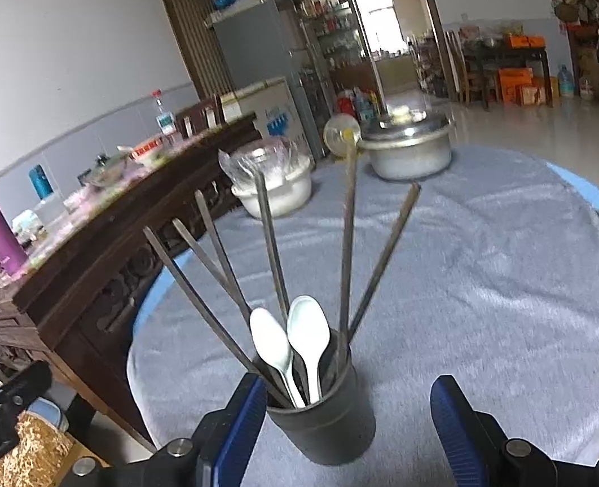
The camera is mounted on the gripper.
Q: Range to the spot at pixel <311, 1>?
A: ~397.4 centimeters
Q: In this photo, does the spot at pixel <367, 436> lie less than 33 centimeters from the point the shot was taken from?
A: yes
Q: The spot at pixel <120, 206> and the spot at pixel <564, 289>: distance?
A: ~73.2 centimeters
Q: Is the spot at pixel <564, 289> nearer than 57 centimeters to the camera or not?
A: yes
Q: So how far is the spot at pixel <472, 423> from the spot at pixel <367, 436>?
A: ~20.2 centimeters
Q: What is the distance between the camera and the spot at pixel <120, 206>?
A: ~61.7 centimeters
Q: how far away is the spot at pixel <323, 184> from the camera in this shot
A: ~82.9 centimeters
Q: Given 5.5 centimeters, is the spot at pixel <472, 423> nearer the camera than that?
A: no
